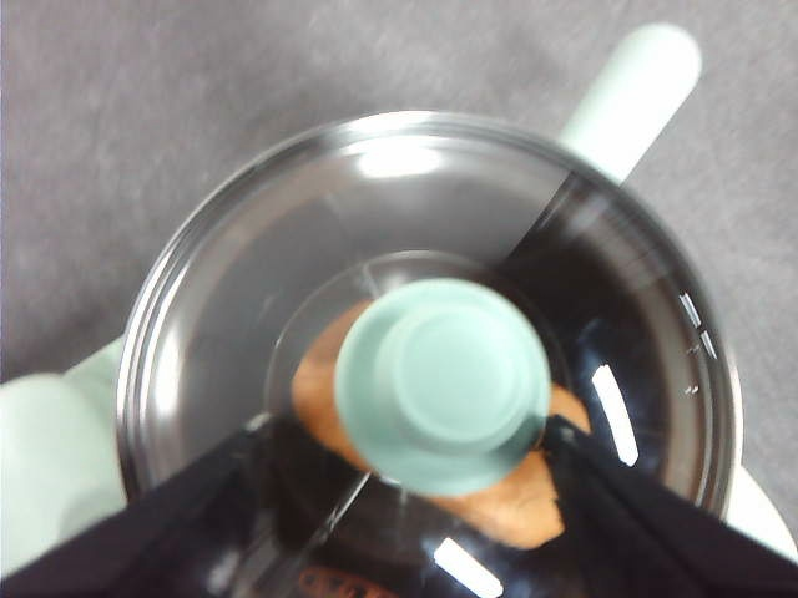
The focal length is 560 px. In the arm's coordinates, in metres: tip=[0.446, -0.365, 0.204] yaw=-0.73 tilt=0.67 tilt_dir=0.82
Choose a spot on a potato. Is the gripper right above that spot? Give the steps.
Potato: at (518, 491)
Where the gripper would land: (412, 435)
Gap right in the picture ≈ 0.029 m
Gap up in the picture ≈ -0.012 m
Picture right, in the arm's axes = (cos(yaw), sin(yaw)) = (cos(-0.73), sin(-0.73)) = (0.745, -0.667)
Picture up, in the arm's axes = (-sin(yaw), cos(yaw)) = (0.667, 0.745)
Move = gap right · picture right + gap up · picture up = 0.029 · (0.745, -0.667) + (-0.012) · (0.667, 0.745) = (0.014, -0.028) m
Target = tip + move = (0.446, -0.365) + (0.014, -0.028) = (0.460, -0.393) m
Length of the move = √(0.014² + (-0.028)²) = 0.031 m
Lined up (within 0.02 m)? 0.031 ≥ 0.02, so no
